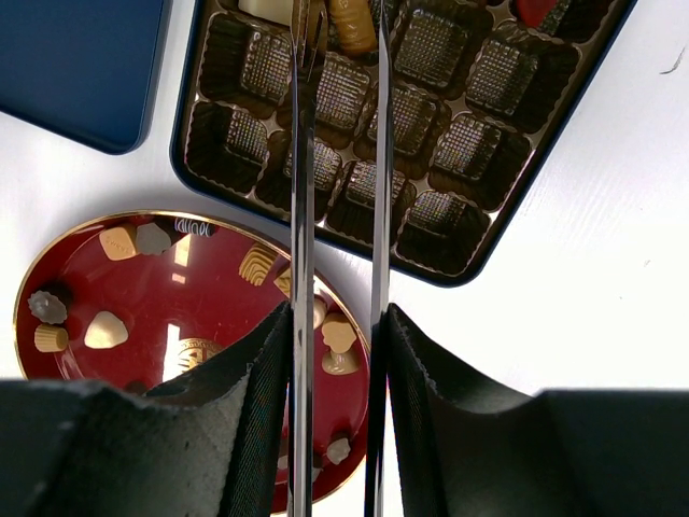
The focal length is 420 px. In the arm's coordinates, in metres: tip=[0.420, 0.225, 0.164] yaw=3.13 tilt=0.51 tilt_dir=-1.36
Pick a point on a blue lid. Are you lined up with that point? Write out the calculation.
Blue lid: at (80, 59)
Going straight down, the gripper lands at: (367, 213)
Gap right in the picture ≈ -0.186 m
Gap up in the picture ≈ 0.091 m
Picture right, in the arm's axes = (cos(yaw), sin(yaw)) = (cos(3.13), sin(3.13)) = (-1.000, 0.012)
Picture up, in the arm's axes = (-sin(yaw), cos(yaw)) = (-0.012, -1.000)
Move = gap right · picture right + gap up · picture up = -0.186 · (-1.000, 0.012) + 0.091 · (-0.012, -1.000) = (0.185, -0.093) m
Target = tip + move = (0.420, 0.225) + (0.185, -0.093) = (0.605, 0.132) m
Length of the move = √(0.185² + (-0.093)²) = 0.207 m
Lined up (within 0.02 m)? 0.207 ≥ 0.02, so no
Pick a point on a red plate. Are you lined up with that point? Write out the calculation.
Red plate: at (187, 293)
Going straight down, the gripper lands at: (367, 213)
Gap right in the picture ≈ -0.138 m
Gap up in the picture ≈ -0.074 m
Picture right, in the arm's axes = (cos(yaw), sin(yaw)) = (cos(3.13), sin(3.13)) = (-1.000, 0.012)
Picture up, in the arm's axes = (-sin(yaw), cos(yaw)) = (-0.012, -1.000)
Move = gap right · picture right + gap up · picture up = -0.138 · (-1.000, 0.012) + (-0.074) · (-0.012, -1.000) = (0.139, 0.072) m
Target = tip + move = (0.420, 0.225) + (0.139, 0.072) = (0.559, 0.297) m
Length of the move = √(0.139² + 0.072²) = 0.157 m
Lined up (within 0.02 m)? 0.157 ≥ 0.02, so no
